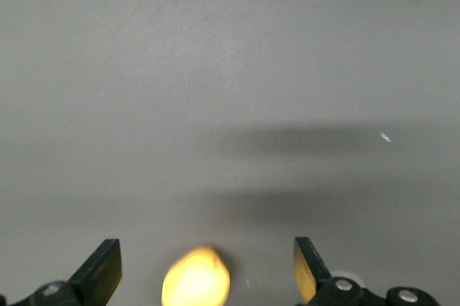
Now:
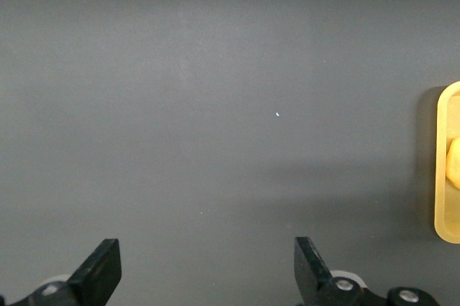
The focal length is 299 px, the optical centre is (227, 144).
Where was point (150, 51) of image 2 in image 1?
[171, 21]
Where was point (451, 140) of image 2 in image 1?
out of view
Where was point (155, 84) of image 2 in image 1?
[179, 79]
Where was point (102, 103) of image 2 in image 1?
[89, 108]
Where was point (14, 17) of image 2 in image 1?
out of view
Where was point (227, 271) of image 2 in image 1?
out of view
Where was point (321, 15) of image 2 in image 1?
out of view
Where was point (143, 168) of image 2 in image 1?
[156, 214]
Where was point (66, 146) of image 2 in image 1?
[31, 175]
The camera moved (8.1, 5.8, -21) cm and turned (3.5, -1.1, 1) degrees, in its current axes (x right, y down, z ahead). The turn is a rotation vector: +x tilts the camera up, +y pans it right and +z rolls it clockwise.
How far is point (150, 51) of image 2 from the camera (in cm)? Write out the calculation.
Same point in image 1: (171, 21)
Lens distortion: small
Corrected for the turn = (171, 21) rotated by (-3.5, 1.1, -1) degrees = (176, 43)
Shift in x = 176 - 150 = 26 px
Pixels from centre = 176 - 227 = -51 px
Depth = (focal length × move right - pixels from centre × move ahead) / shift = (299 × 8.1 - (-51) × (-21)) / 26 = (2421.9 - 1071) / 26 = 1350.9 / 26 = 52.0 cm
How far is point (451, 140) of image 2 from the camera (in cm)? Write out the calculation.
Same point in image 1: out of view, so can't triangulate
Depth ≈ 48.1 cm
